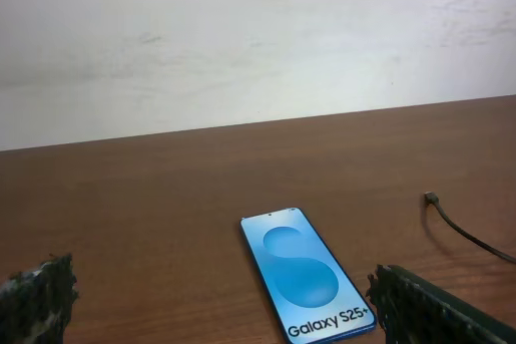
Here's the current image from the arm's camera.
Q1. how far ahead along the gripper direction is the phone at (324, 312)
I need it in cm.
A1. 11.8 centimetres

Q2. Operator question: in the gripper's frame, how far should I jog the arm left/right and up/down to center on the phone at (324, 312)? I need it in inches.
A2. Right: 3.1 inches; down: 6.2 inches

